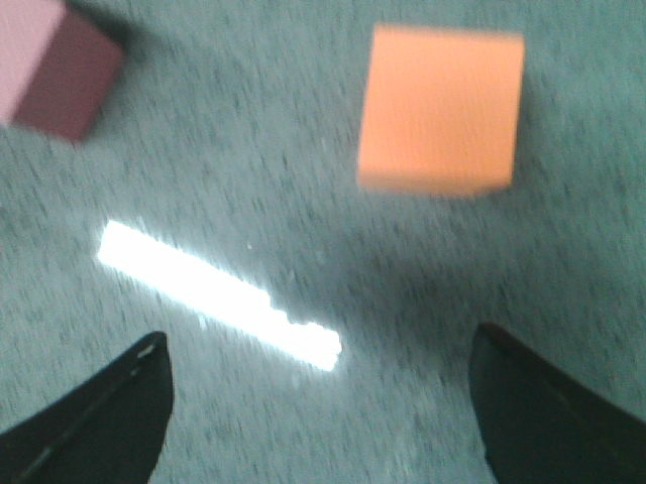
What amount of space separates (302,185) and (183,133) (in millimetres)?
70

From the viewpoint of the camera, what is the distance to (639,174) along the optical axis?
0.25 metres

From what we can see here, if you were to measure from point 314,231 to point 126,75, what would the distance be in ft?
0.44

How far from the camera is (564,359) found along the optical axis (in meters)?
0.25

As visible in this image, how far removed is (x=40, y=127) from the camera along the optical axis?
0.24 m

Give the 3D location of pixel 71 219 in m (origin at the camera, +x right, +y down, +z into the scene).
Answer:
(-0.135, -0.006, 0.271)

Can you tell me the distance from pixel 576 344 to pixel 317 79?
190 millimetres

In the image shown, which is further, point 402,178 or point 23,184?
point 23,184

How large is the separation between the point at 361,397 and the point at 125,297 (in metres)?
0.14

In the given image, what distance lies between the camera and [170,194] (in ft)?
0.88

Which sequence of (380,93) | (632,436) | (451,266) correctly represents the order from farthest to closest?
(451,266)
(380,93)
(632,436)

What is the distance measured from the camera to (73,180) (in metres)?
0.27

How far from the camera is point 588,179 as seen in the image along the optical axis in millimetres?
254

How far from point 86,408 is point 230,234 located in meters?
0.19

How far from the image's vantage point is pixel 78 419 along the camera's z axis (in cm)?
7.8

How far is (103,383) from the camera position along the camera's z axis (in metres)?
0.09

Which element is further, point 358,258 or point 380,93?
point 358,258

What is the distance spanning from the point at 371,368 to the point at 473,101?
14.1 centimetres

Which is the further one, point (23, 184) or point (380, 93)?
point (23, 184)

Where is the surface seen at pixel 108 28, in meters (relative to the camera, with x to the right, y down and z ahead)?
(-0.115, -0.110, 0.273)

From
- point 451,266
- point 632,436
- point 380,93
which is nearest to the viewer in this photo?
point 632,436

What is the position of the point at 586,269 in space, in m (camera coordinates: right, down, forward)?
(0.135, 0.020, 0.253)

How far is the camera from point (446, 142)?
0.20 m
